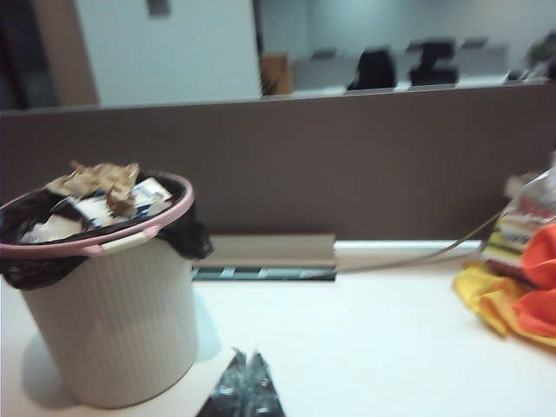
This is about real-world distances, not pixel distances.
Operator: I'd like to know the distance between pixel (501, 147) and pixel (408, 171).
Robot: About 175 mm
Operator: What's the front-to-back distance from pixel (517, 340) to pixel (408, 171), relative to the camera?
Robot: About 210 mm
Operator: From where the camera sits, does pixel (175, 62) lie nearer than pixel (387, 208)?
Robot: No
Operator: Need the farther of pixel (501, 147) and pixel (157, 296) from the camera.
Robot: Pixel (501, 147)
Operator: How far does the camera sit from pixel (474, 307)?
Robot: About 663 mm
